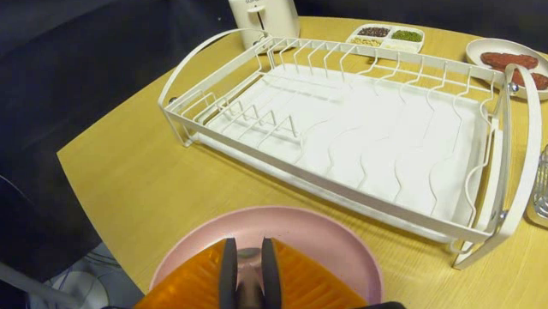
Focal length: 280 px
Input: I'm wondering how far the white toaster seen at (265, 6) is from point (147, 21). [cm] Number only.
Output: 59.6
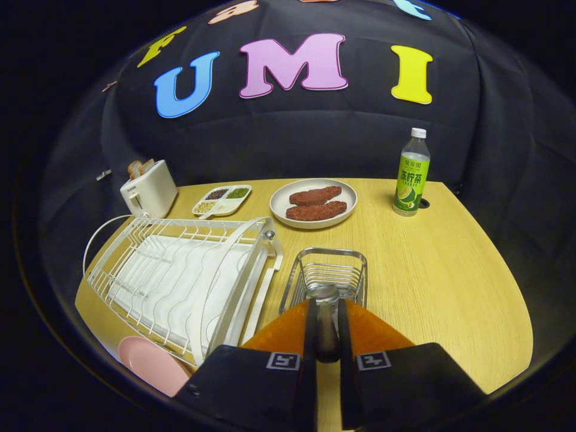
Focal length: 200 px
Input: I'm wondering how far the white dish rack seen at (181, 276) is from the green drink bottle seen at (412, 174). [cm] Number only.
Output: 49.0
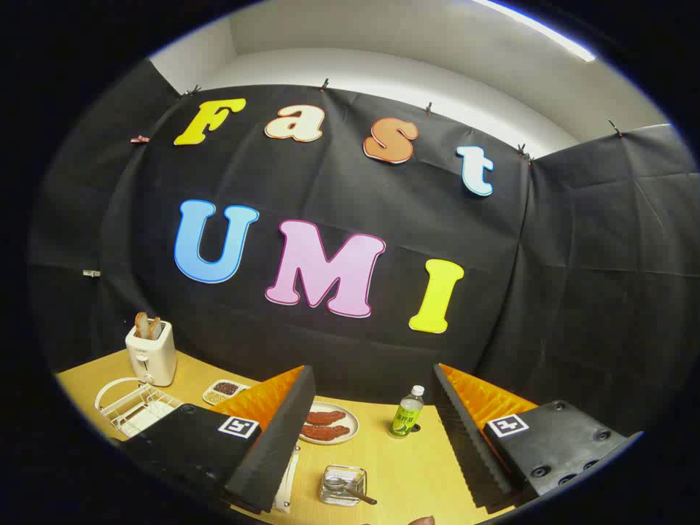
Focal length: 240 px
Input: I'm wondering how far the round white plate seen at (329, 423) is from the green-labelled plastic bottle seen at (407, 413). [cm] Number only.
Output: 21.2
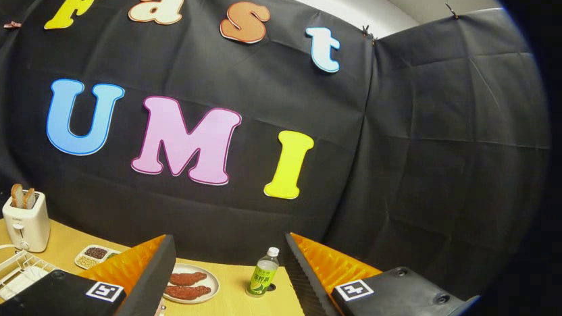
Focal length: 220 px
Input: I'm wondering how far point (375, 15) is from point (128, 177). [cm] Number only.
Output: 165.9
